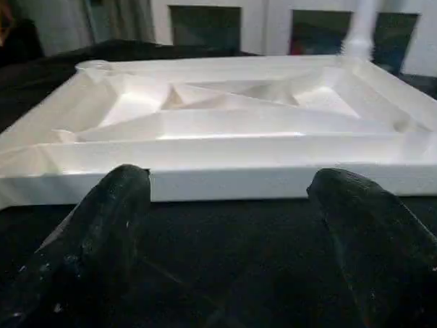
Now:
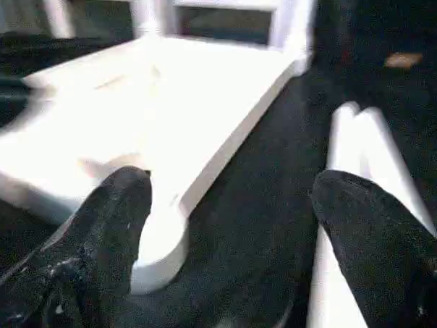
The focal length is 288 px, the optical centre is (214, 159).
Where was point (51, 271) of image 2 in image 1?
on the gripper
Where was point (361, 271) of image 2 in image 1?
on the gripper
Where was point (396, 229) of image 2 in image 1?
on the gripper
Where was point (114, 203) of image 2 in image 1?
on the gripper
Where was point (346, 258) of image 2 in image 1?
on the gripper
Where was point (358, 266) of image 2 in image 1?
on the gripper
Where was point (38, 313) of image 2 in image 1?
on the gripper
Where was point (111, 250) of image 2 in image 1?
on the gripper
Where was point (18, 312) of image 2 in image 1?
on the gripper
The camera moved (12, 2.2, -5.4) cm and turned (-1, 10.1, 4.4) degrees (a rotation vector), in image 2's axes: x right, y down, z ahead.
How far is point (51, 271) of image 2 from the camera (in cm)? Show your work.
Same point in image 1: it moves with the camera, so can't triangulate
Estimated depth ~ 5.4 cm
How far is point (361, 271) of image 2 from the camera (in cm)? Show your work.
Same point in image 1: it moves with the camera, so can't triangulate
Estimated depth ~ 7.9 cm
